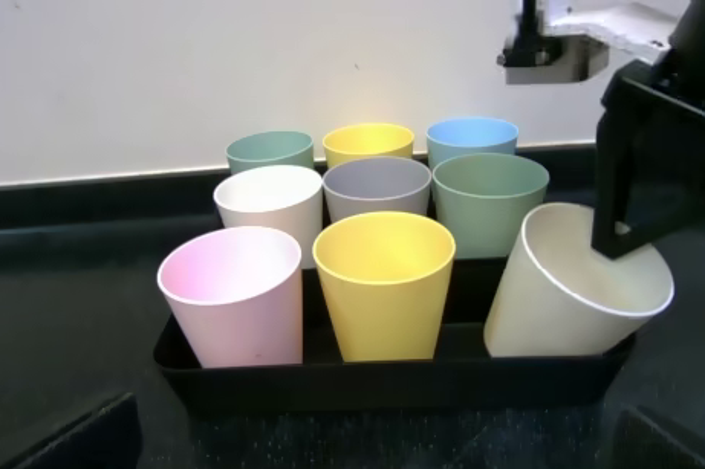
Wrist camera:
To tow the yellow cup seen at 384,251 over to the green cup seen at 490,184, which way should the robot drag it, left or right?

Right.

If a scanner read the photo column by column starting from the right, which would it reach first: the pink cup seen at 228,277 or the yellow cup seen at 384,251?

The yellow cup.

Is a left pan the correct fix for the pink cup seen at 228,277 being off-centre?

Yes.

